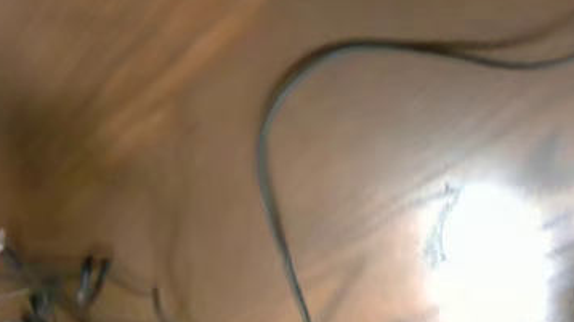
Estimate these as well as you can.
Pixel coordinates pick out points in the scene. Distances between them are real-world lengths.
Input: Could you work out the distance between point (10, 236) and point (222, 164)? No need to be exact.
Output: Approximately 25 centimeters.
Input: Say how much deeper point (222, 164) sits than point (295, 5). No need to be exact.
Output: Point (222, 164) is farther by 6 centimeters.
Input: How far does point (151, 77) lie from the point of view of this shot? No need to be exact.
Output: It's 40 centimeters away.
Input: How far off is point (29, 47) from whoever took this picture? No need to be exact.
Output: About 42 centimeters.
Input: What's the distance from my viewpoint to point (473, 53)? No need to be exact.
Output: Estimated at 32 centimeters.
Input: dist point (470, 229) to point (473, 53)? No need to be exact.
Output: Roughly 12 centimeters.
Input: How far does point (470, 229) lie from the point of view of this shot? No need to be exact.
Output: About 35 centimeters.
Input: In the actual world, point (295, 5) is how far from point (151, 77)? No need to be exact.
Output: ~13 centimeters
